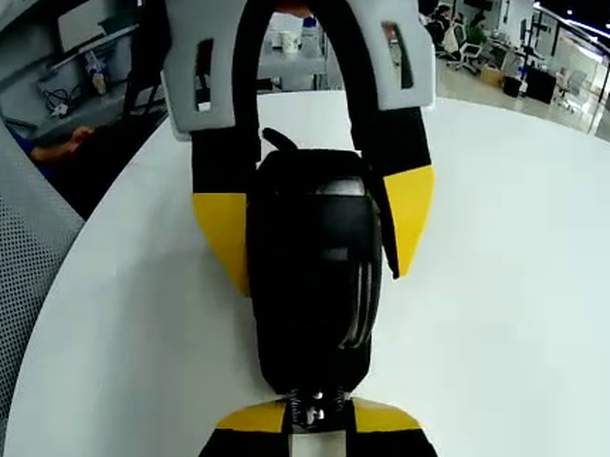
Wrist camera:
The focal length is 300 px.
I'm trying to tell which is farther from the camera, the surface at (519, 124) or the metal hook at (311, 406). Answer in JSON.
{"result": "surface at (519, 124)"}
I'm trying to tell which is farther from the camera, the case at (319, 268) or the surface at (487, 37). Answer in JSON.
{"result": "surface at (487, 37)"}
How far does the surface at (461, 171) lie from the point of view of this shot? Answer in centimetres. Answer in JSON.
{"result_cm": 26.2}
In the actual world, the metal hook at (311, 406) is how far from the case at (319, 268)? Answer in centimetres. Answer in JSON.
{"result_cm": 5.8}
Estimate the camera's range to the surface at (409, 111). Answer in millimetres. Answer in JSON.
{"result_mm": 101}
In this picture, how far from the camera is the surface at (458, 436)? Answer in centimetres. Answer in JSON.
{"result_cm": 10.0}
